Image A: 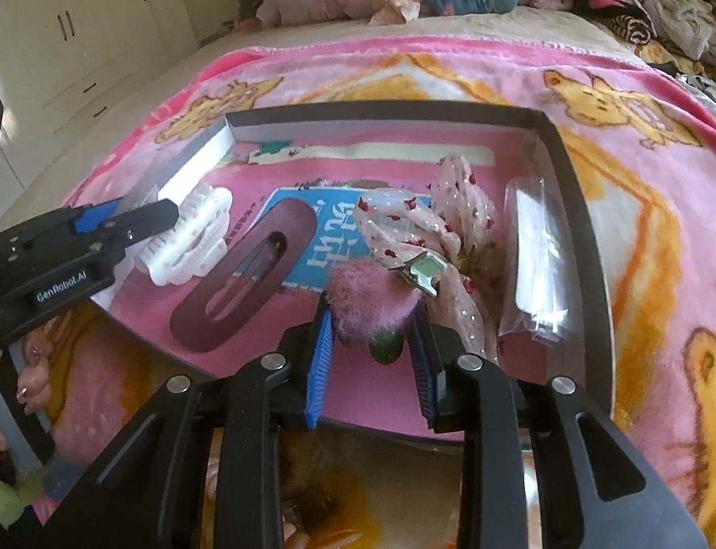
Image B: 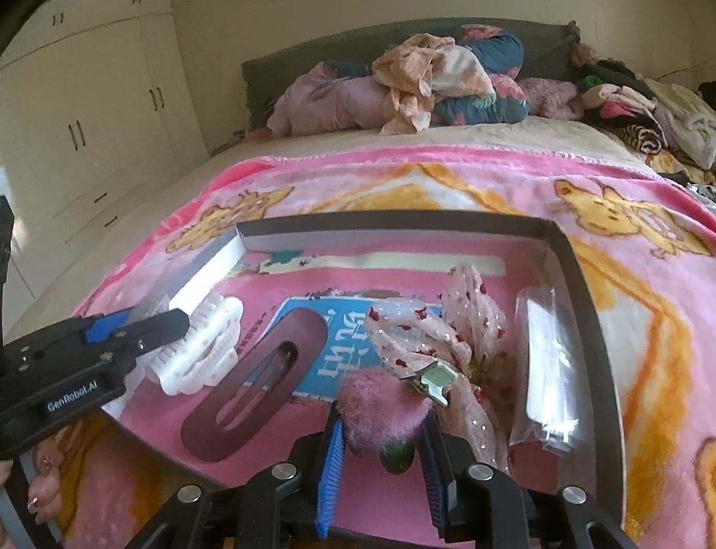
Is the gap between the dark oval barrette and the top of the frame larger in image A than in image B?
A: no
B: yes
A
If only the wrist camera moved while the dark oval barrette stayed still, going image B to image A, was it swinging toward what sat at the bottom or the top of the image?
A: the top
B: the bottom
B
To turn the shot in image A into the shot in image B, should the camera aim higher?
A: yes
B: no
A
